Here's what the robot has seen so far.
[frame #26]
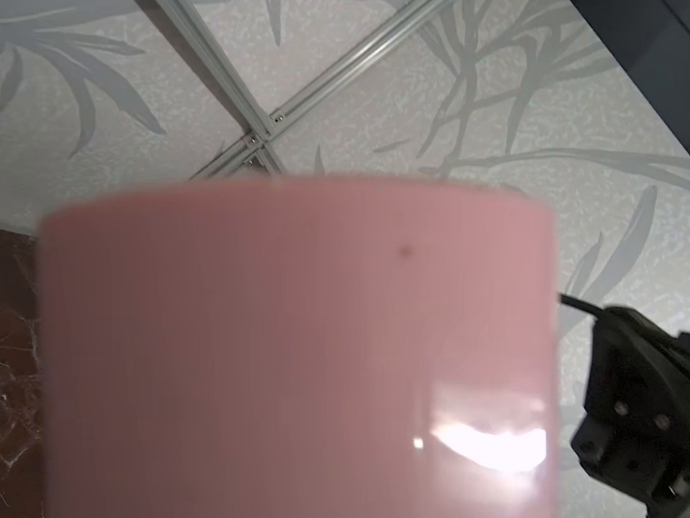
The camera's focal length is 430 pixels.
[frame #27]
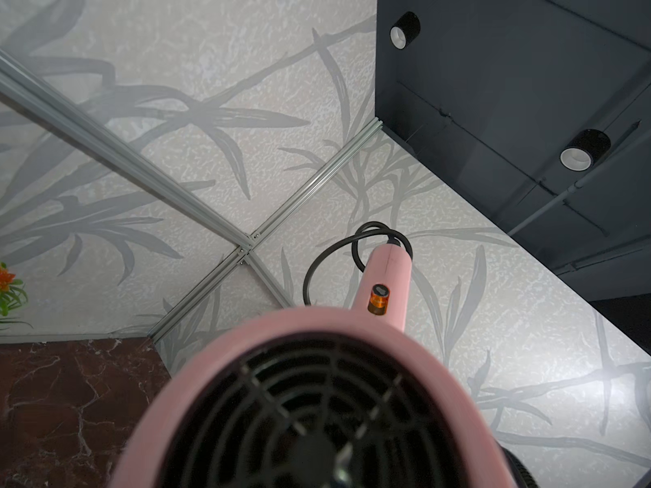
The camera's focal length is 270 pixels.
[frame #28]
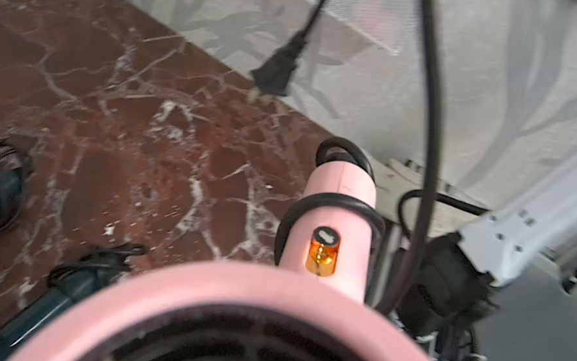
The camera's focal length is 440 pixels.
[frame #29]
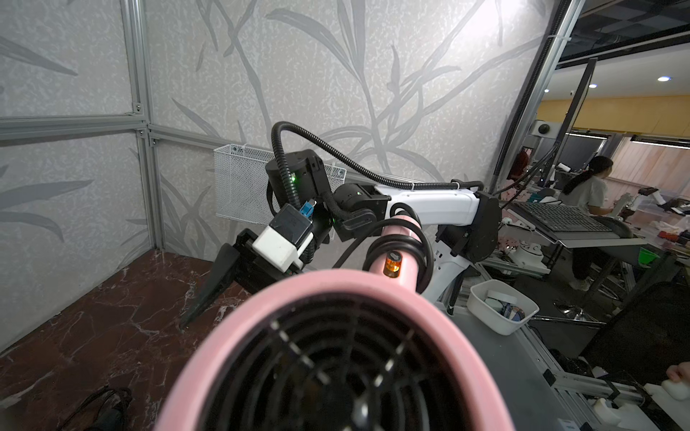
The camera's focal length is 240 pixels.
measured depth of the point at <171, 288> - 67 cm
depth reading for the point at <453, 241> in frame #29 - 45 cm
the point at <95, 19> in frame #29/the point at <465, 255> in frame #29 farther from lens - The point at <95, 19> in frame #29
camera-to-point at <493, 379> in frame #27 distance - 69 cm
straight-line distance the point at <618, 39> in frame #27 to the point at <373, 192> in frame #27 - 232 cm
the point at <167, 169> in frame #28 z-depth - 58 cm
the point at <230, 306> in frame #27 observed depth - 84 cm
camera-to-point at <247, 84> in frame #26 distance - 74 cm
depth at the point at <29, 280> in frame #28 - 42 cm
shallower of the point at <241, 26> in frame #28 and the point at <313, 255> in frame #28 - The point at <313, 255> in frame #28
